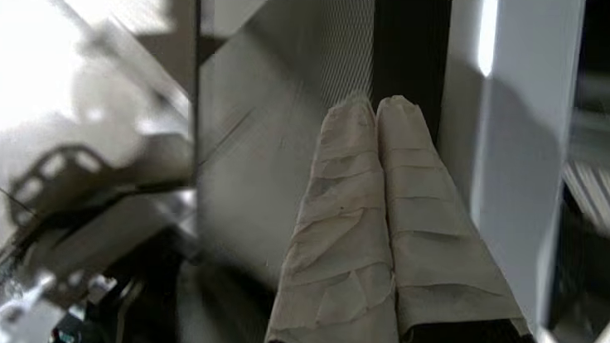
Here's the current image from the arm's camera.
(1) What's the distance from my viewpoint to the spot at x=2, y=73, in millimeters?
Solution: around 1098 millimeters
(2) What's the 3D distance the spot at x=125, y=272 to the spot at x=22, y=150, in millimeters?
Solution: around 369 millimeters
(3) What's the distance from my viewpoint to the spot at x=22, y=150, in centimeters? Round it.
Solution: around 115 centimeters
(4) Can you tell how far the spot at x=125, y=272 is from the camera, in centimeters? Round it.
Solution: around 103 centimeters
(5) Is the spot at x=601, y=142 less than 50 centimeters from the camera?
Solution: yes
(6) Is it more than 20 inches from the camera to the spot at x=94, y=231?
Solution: yes
